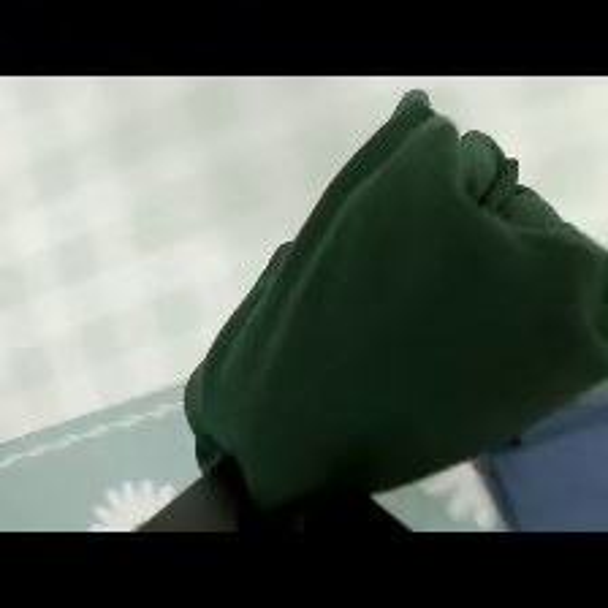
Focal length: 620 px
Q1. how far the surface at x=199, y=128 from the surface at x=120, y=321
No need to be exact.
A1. About 19 centimetres apart.

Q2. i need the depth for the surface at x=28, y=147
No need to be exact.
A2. It's 59 centimetres away.

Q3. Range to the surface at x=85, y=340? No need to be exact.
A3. 59 centimetres or so.

